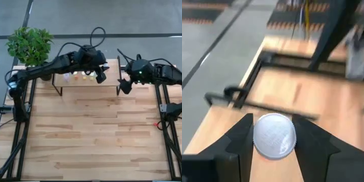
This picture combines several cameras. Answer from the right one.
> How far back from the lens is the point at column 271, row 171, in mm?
240 millimetres.
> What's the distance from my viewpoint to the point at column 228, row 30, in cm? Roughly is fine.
232 centimetres.
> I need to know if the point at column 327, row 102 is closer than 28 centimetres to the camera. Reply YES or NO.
NO.
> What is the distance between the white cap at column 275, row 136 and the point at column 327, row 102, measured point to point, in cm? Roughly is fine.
42 centimetres.
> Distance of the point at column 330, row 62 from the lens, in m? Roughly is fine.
0.57 metres.
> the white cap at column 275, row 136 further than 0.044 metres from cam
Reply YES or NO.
YES.
